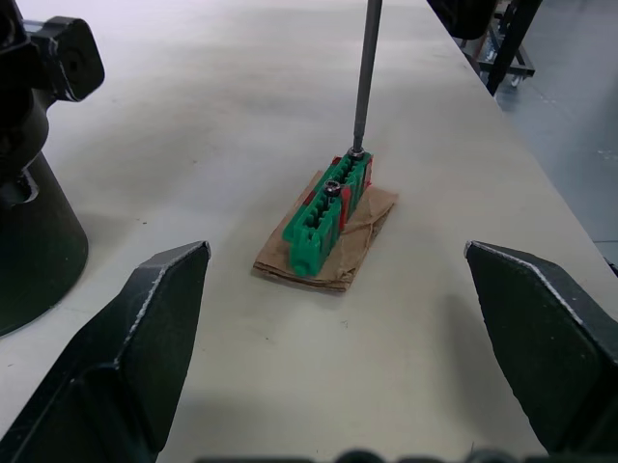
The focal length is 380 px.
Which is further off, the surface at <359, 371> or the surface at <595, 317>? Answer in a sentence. Of the surface at <359, 371> and the surface at <595, 317>, the more remote from the camera is the surface at <359, 371>.
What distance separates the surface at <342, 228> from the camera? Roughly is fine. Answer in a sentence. In this image, the depth of the surface at <342, 228> is roughly 4 inches.
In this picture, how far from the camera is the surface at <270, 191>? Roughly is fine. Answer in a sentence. From the viewpoint of this photo, the surface at <270, 191> is 5 inches away.
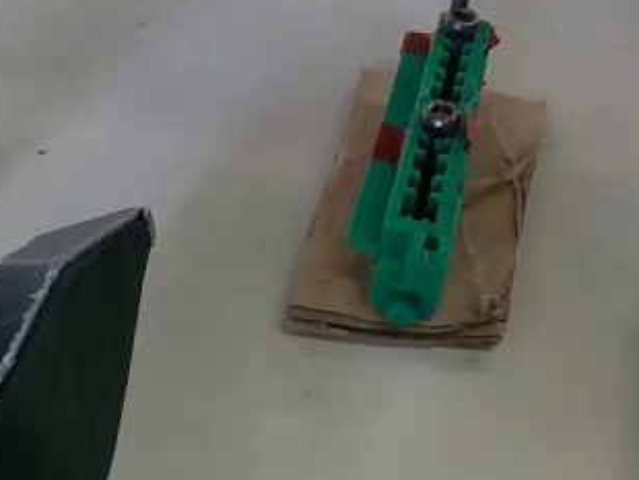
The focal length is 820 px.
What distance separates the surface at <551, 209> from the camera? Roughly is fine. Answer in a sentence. In this image, the depth of the surface at <551, 209> is roughly 4 inches.
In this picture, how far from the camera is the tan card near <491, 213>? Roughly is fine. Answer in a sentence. From the viewpoint of this photo, the tan card near <491, 213> is 4 inches away.
